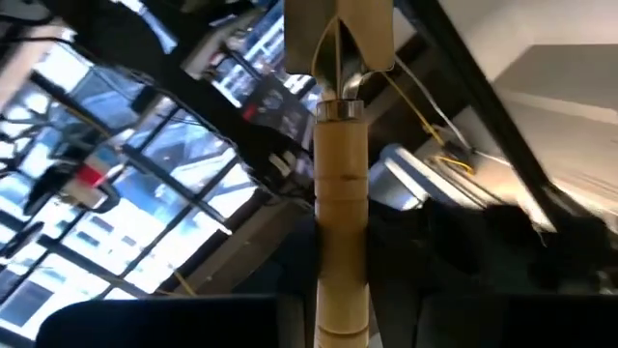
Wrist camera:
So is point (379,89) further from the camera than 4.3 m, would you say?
nope
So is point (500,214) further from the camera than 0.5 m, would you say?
nope
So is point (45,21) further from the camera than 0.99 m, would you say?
nope
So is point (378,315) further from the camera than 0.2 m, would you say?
nope
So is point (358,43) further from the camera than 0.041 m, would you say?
yep
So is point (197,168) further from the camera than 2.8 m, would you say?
yep
